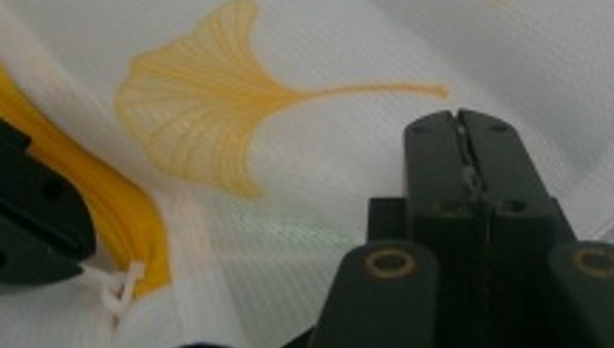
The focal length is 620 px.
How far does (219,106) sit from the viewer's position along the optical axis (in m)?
0.127

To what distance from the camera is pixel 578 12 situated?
11.2 centimetres

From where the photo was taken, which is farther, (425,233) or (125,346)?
(125,346)

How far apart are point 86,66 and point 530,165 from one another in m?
0.102

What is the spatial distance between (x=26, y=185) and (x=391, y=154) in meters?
0.060

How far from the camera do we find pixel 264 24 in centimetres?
13.2

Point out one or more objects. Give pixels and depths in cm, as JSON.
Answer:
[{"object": "small white zip tag", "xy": [123, 290], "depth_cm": 10.7}]

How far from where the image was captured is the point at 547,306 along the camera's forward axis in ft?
0.209

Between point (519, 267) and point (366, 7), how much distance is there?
0.247 ft

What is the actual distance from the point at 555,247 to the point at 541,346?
12mm

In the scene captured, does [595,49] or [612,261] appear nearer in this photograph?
[612,261]

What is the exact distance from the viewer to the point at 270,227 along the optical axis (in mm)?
113

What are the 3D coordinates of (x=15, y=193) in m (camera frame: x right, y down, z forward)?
(-0.044, 0.003, 0.103)

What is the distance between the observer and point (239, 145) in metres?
0.123

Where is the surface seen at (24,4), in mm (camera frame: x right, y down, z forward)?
(-65, -40, 153)

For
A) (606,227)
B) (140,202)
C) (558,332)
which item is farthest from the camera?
(140,202)

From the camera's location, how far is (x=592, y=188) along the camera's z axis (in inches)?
3.95

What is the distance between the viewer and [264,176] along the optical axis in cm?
11.9
